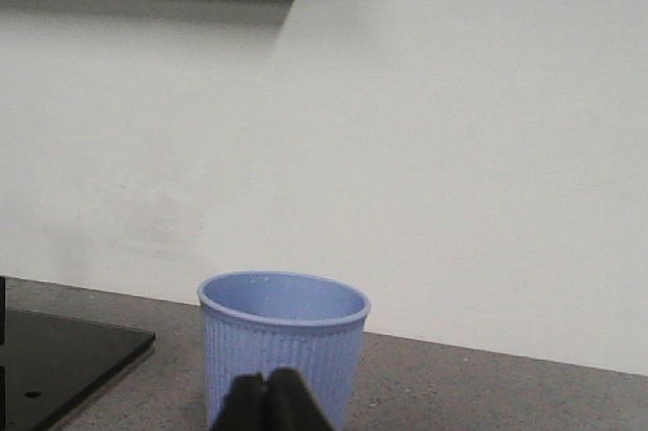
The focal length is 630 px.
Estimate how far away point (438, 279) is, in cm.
55.6
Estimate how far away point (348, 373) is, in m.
0.29
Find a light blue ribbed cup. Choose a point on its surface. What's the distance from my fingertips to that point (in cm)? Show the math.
Where the fingertips would meet: at (274, 418), depth ≈ 11.7 cm
Light blue ribbed cup: at (268, 321), depth ≈ 26.0 cm
Ahead = object depth - fingertip depth = 26.0 - 11.7 = 14.3 cm
Right of the fingertips ≈ -0.2 cm
Down from the fingertips ≈ -0.1 cm
Total distance = √(ahead² + right² + down²) = √(14.3² + (-0.2)² + (-0.1)²) = 14.3 cm
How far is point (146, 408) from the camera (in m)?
0.41
